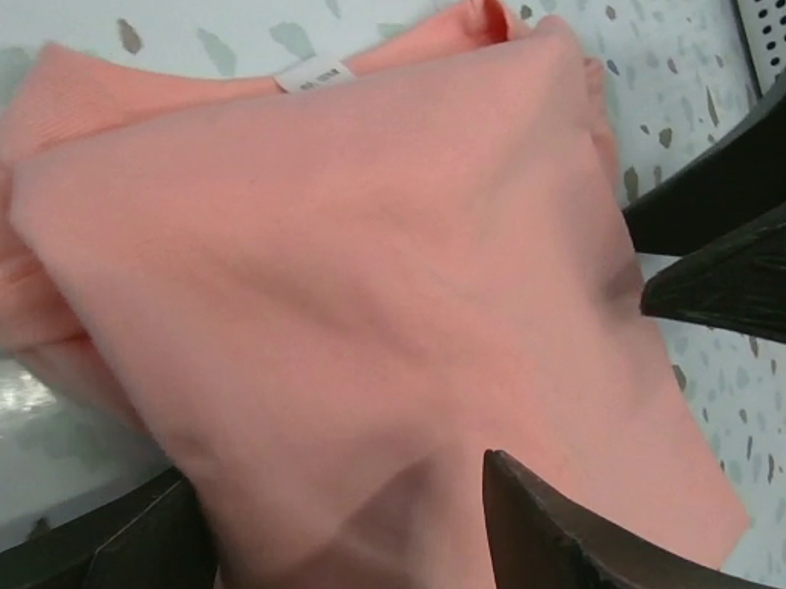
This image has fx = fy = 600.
Verify: TCP axis passes within 0.03m of the small white label @ (x=322, y=69).
Answer:
No
Need depth of the pink cloth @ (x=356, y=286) from the camera. I need it in m.
Answer:
Roughly 0.149m.
